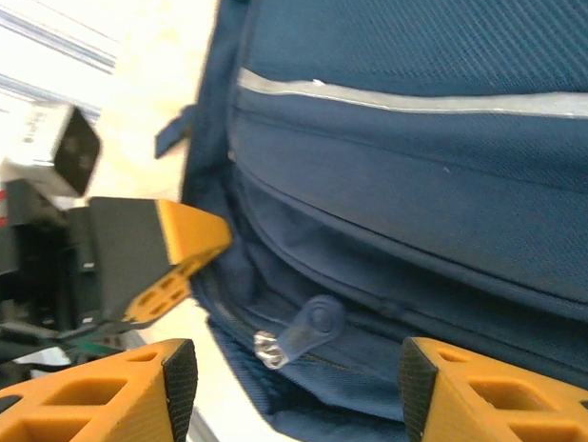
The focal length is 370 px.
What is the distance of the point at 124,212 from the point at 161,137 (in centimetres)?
22.1

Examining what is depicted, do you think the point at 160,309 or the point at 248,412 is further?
the point at 248,412

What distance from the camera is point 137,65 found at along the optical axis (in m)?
0.434

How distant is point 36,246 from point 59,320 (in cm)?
3.2

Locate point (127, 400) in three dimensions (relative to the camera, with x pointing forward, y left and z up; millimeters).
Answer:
(64, 29, -31)

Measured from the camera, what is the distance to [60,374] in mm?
72

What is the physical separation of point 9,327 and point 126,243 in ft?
0.167

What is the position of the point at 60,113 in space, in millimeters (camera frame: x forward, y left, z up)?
(184, 115, 53)

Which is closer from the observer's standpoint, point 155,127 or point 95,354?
point 95,354

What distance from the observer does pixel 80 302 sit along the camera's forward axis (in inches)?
6.25

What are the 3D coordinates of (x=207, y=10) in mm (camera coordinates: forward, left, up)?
(350, 81, 198)

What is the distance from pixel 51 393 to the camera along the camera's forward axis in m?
0.065

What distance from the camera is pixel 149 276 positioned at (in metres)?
0.158

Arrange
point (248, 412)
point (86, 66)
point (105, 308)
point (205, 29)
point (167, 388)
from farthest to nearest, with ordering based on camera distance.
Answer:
point (86, 66) > point (205, 29) > point (248, 412) > point (105, 308) > point (167, 388)

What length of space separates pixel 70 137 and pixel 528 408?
0.686 feet

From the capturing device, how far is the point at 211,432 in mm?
271

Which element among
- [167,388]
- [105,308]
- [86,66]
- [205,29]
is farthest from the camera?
[86,66]

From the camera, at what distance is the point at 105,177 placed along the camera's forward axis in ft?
1.469

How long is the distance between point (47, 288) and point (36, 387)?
0.098m

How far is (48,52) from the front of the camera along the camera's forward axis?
46.9 centimetres

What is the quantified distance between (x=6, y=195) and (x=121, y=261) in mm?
51

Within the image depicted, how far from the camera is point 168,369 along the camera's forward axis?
0.257 feet

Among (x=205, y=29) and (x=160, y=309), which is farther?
(x=205, y=29)
